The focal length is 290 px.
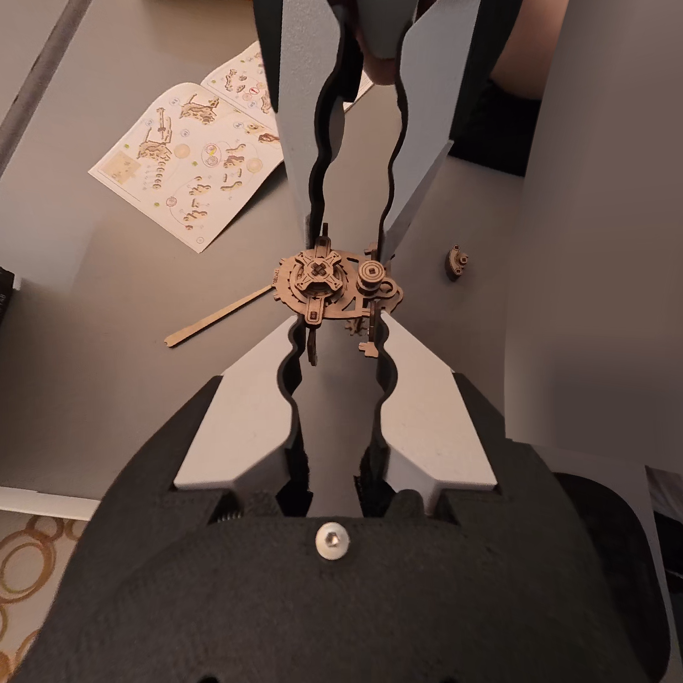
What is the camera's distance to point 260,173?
270mm

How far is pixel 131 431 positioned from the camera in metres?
0.213

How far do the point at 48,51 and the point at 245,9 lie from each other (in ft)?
0.730

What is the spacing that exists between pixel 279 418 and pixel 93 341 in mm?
236

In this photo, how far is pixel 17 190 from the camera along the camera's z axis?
0.262 meters

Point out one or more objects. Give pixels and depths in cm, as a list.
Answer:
- thin wooden stick (218, 314): 23.8 cm
- open instruction booklet (185, 162): 27.4 cm
- grey table (129, 369): 22.5 cm

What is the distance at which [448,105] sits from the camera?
0.114 meters

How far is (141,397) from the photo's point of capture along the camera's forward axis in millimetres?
220

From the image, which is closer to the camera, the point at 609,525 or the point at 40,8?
the point at 609,525

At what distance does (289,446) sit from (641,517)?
30.1 centimetres

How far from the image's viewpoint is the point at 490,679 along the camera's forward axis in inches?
1.46

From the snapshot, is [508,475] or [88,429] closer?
[508,475]

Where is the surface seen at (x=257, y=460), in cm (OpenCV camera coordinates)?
(-2.0, 2.8, 6.8)

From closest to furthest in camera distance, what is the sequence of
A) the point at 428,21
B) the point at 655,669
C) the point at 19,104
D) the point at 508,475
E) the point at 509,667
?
the point at 509,667
the point at 508,475
the point at 428,21
the point at 655,669
the point at 19,104

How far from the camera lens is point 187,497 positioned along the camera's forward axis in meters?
0.061

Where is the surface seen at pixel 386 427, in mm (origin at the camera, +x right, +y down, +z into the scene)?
(12, 23, 75)

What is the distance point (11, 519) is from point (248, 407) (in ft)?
0.802

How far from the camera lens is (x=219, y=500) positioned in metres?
0.060
